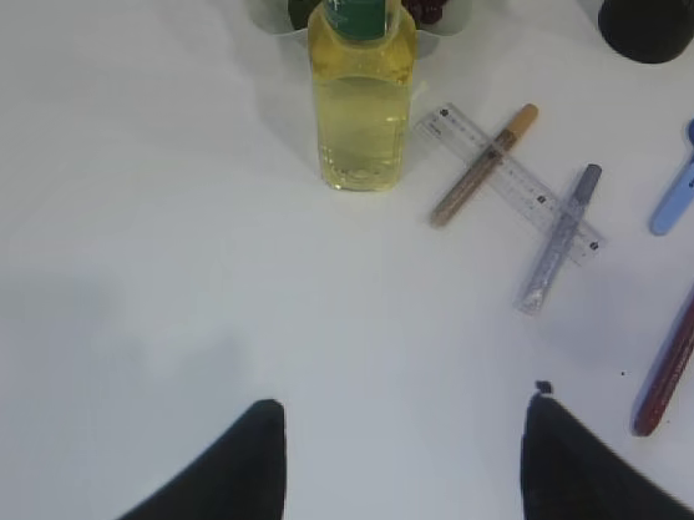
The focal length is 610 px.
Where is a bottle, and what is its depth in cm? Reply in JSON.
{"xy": [363, 40], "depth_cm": 32.3}
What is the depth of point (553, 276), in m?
0.433
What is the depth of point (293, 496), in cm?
37.5
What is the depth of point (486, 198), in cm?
45.7
